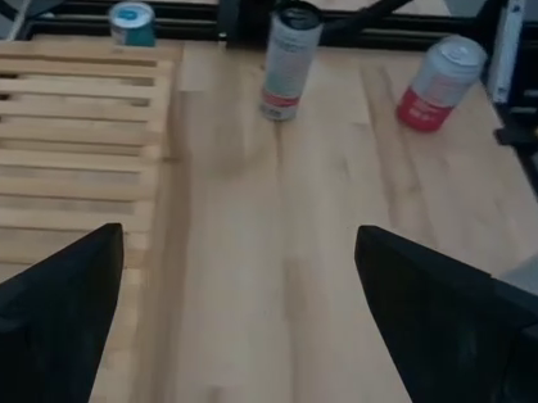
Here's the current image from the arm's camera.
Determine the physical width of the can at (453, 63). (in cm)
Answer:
6.1 centimeters.
